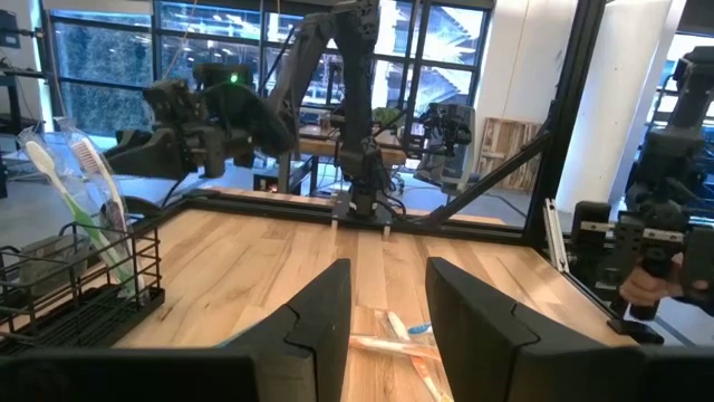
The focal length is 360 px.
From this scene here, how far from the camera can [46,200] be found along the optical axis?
2.870 metres

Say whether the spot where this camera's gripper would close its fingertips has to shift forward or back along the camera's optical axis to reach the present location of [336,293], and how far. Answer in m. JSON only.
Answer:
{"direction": "back", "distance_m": 0.030}

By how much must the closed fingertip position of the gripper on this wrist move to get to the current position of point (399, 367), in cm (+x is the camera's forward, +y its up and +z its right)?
(25.6, -14.7, 3.1)

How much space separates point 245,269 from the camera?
0.525m

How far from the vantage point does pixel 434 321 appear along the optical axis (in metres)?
0.097

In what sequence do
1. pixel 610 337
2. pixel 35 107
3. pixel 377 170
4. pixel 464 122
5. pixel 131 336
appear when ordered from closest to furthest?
pixel 131 336, pixel 610 337, pixel 377 170, pixel 464 122, pixel 35 107

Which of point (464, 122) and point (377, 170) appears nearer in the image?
point (377, 170)

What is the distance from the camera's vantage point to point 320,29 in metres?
0.558

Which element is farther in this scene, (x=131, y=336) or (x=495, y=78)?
(x=495, y=78)

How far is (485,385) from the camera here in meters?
0.069

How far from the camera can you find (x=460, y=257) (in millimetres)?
662

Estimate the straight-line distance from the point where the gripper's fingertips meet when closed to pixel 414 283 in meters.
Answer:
0.453

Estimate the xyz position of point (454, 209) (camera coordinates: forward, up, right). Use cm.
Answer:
(74.1, -1.0, 19.5)

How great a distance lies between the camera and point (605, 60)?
3.361 meters

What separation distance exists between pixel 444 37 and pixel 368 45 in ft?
13.067

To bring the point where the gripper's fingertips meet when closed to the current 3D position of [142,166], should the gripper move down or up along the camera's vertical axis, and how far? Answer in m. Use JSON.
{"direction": "up", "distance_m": 0.060}

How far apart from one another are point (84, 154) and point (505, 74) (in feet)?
15.103

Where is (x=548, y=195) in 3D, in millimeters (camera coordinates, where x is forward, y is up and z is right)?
(719, 17, 378)

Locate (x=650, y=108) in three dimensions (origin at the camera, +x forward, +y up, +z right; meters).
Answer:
(3.439, 0.919, 2.807)

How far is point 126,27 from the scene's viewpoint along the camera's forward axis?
386.4 centimetres

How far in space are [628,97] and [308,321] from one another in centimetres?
435.5

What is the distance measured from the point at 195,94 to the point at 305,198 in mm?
471

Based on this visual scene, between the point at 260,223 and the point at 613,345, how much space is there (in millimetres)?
591

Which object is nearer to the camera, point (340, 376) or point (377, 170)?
point (340, 376)

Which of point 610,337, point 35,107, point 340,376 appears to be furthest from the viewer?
point 35,107

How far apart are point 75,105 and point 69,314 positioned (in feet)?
15.755

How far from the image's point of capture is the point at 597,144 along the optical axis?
11.563 ft
